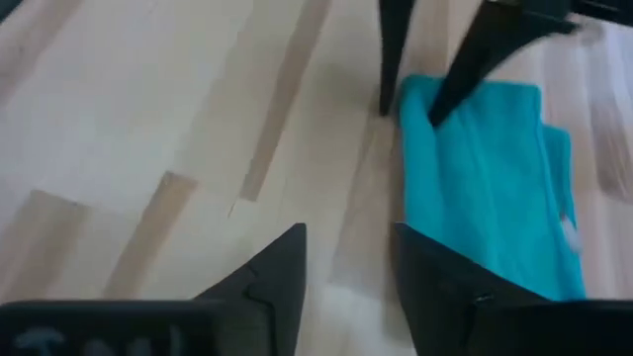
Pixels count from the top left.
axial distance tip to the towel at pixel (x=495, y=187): 85 mm
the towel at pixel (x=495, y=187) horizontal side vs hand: Right
